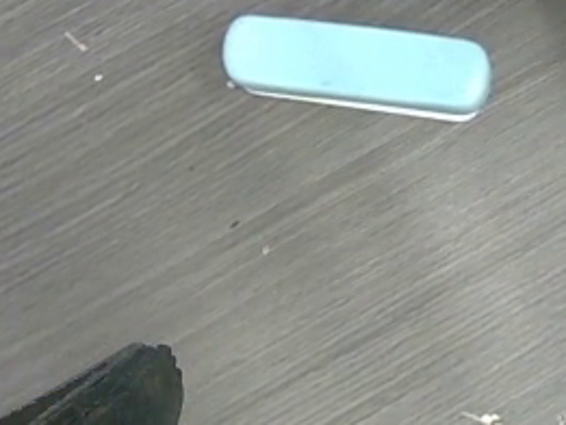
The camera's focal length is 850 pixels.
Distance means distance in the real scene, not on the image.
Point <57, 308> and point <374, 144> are 15.6 cm apart.
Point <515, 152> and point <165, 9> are 16.2 cm apart.
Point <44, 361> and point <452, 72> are 21.7 cm apart.
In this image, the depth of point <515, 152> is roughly 36.8 cm.
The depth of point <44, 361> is 39.3 cm.
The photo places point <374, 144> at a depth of 37.5 cm.
